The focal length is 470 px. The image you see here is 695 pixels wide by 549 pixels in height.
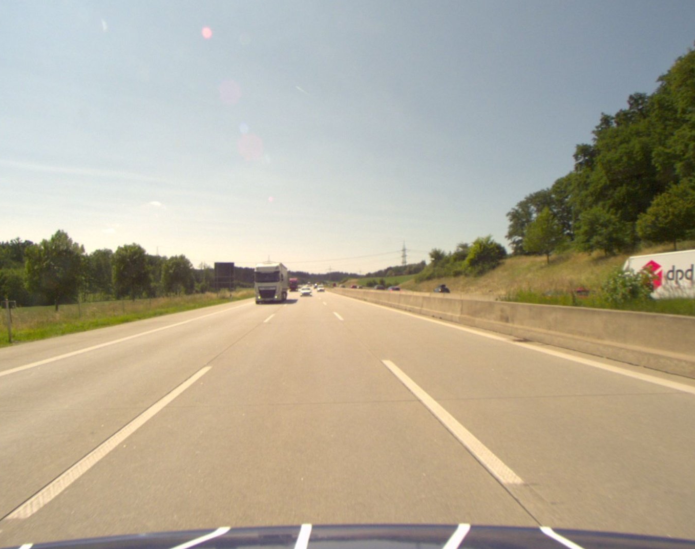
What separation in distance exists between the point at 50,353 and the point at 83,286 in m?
32.3

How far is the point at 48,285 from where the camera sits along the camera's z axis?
37806 mm

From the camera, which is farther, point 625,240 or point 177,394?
point 625,240

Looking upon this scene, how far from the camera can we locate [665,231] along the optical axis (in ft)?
166

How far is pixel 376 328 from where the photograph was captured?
17.5m

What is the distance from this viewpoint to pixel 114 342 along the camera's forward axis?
14404 millimetres

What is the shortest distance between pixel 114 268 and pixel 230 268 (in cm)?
1604

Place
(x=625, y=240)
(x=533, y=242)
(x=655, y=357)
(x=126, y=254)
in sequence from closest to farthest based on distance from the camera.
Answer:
(x=655, y=357) → (x=126, y=254) → (x=625, y=240) → (x=533, y=242)

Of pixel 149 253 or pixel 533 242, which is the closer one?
pixel 149 253

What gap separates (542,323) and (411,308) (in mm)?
14535

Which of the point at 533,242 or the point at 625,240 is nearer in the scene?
the point at 625,240

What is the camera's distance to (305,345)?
12.8 metres

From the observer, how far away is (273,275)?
45.9 m

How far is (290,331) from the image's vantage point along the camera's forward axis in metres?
17.0

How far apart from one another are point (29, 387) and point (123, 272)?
48897mm

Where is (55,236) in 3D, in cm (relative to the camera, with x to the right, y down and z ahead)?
(-2611, -333, 3923)

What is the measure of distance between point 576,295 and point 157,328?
15751 mm

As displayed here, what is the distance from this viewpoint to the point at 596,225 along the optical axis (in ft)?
210

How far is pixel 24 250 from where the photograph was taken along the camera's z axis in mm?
37294

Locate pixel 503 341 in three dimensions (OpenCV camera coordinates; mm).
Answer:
(4107, 1848, 13010)

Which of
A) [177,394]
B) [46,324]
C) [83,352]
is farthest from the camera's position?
[46,324]

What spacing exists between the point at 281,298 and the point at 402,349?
33154mm

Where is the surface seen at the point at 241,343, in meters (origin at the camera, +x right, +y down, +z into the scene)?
(-3.24, 2.08, 13.64)
